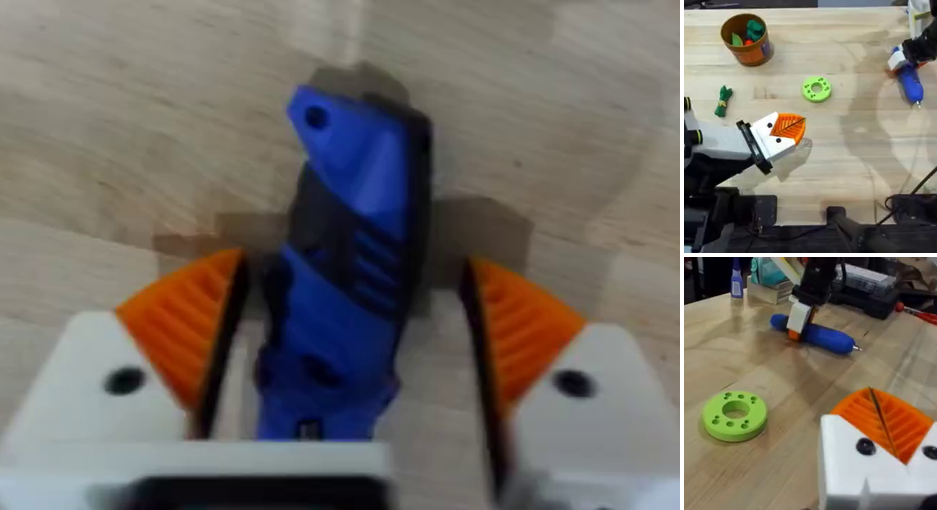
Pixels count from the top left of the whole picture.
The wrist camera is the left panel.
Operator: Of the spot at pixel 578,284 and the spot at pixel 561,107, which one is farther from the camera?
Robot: The spot at pixel 578,284
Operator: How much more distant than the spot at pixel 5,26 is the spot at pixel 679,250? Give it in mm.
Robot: 35 millimeters
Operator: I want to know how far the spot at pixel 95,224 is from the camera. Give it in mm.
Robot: 196 millimeters
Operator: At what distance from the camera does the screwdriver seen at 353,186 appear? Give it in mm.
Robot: 177 millimeters
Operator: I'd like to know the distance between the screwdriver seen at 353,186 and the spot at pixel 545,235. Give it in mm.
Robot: 79 millimeters
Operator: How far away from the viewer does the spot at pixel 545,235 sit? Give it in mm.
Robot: 199 millimeters
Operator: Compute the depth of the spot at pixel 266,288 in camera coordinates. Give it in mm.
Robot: 196 millimeters
